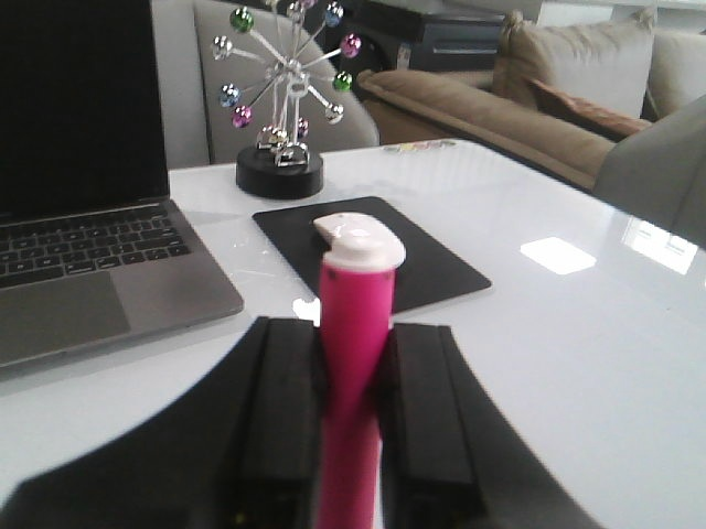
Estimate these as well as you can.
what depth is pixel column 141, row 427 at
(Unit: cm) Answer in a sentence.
The z-distance from the camera to pixel column 141, row 427 is 7.5 centimeters.
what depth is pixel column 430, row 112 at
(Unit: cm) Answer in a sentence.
The z-distance from the camera to pixel column 430, row 112 is 145.2 centimeters.
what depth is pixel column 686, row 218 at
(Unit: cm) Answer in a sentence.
The z-distance from the camera to pixel column 686, row 218 is 79.8 centimeters.
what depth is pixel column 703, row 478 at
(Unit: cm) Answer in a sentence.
The z-distance from the camera to pixel column 703, row 478 is 33.0 centimeters.
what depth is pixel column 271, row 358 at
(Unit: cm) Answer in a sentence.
The z-distance from the camera to pixel column 271, row 358 is 9.9 centimeters.
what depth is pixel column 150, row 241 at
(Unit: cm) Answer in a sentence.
The z-distance from the camera to pixel column 150, row 241 is 48.6 centimeters.
